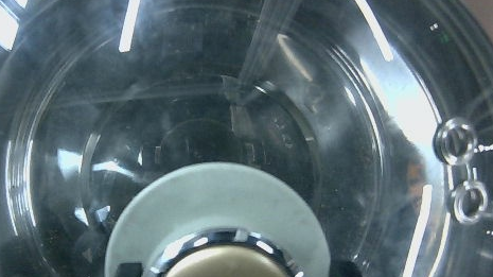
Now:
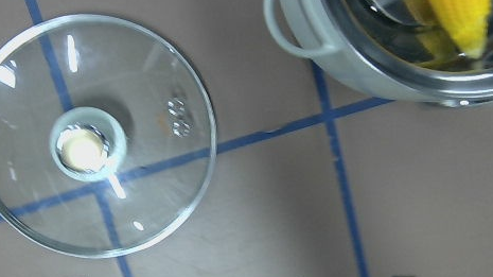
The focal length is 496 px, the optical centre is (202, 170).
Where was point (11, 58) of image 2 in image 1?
out of view
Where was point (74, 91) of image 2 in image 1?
out of view
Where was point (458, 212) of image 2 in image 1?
out of view
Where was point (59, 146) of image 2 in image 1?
out of view
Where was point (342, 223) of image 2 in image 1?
out of view
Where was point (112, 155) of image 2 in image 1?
out of view
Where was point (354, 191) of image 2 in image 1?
out of view
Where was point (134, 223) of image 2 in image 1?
out of view
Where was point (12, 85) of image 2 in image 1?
out of view
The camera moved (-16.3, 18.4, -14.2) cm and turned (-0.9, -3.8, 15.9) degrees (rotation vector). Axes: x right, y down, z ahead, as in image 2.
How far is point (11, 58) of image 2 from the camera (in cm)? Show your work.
Same point in image 1: out of view, so can't triangulate
Estimated depth ~ 46.3 cm
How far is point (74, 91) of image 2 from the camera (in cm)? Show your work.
Same point in image 1: out of view, so can't triangulate
Estimated depth ~ 47.2 cm
